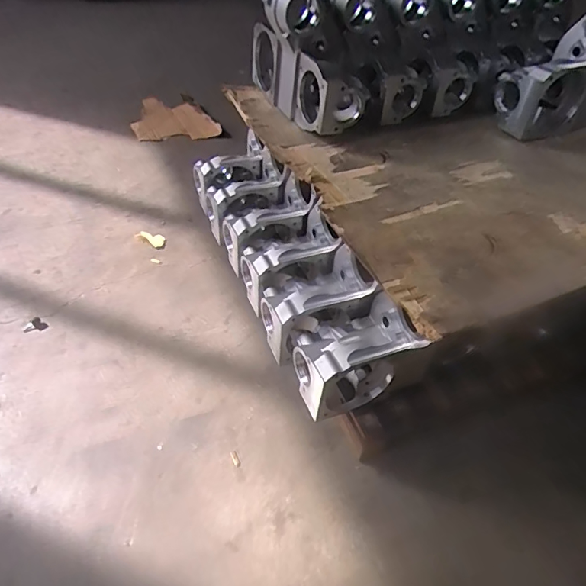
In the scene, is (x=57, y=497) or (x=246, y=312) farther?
(x=246, y=312)

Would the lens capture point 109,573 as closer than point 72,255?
Yes

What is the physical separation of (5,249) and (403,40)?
4.543ft

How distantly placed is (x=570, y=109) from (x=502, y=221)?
1.688ft

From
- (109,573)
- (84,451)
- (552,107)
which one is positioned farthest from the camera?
(552,107)

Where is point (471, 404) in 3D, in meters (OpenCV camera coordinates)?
(0.428, 0.266, 1.106)

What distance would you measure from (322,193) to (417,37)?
0.595 metres

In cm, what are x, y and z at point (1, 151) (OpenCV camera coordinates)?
(-124.0, -60.1, 196.4)

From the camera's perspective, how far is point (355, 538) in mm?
946

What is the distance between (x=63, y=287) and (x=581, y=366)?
148.1 cm

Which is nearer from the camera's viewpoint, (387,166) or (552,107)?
(387,166)

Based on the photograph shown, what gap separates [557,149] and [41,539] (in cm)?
151.8

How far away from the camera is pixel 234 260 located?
1315mm

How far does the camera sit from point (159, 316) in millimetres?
1351

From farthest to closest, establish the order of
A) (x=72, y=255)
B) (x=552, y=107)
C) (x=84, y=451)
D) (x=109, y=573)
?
(x=72, y=255) > (x=552, y=107) > (x=84, y=451) > (x=109, y=573)

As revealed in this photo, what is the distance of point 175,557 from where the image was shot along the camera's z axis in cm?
93.4

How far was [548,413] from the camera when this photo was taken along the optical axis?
111.5 cm

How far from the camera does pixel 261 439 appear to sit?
1.086 meters

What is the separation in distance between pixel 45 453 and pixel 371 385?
29.50 inches

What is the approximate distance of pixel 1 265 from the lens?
147.9 cm

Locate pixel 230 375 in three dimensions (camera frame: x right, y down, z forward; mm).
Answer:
(-166, 219, 1234)

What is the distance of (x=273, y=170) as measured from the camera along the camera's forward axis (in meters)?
1.332

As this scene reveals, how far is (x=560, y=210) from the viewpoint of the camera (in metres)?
1.004
